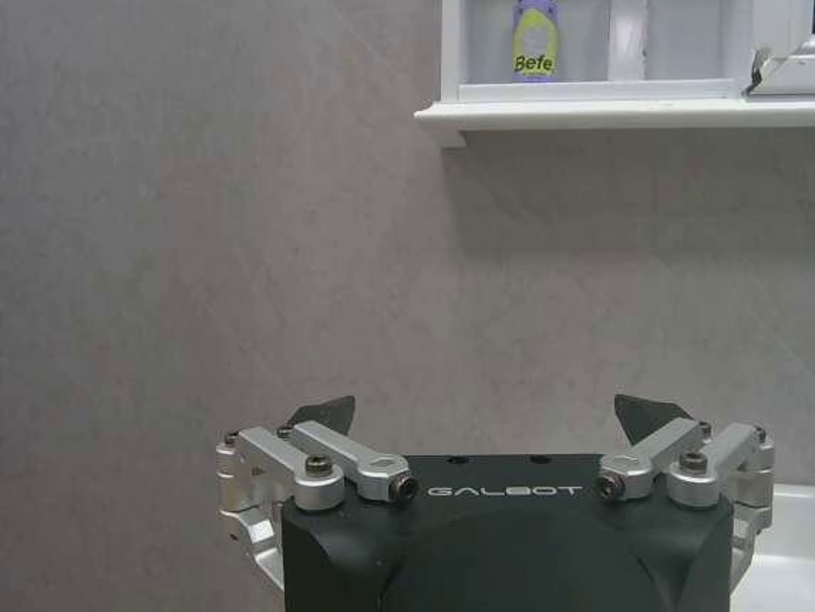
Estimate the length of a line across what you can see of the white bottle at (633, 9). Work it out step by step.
True span ≈ 3.5 cm
Edges: (610, 8), (647, 11)
Span in pixels = √((647 - 610)² + (11 - 8)²) = 37 px
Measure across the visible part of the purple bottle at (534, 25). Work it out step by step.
True span ≈ 4.2 cm
Edges: (514, 25), (556, 25)
Span in pixels = 556 - 514 = 42 px
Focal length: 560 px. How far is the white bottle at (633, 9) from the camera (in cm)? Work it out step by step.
Depth = focal length · true span / span in pixels = 560 · 3.5 / 37 = 53.0 cm
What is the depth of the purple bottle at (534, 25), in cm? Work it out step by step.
Depth = focal length · true span / span in pixels = 560 · 4.2 / 42 = 56.0 cm
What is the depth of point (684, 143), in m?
0.595
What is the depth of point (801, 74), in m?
0.470
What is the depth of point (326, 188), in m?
0.659
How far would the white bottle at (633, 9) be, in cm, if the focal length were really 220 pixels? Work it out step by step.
Depth = focal length · true span / span in pixels = 220 · 3.5 / 37 = 20.8 cm
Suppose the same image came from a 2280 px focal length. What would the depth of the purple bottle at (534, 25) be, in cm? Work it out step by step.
Depth = focal length · true span / span in pixels = 2280 · 4.2 / 42 = 228.0 cm
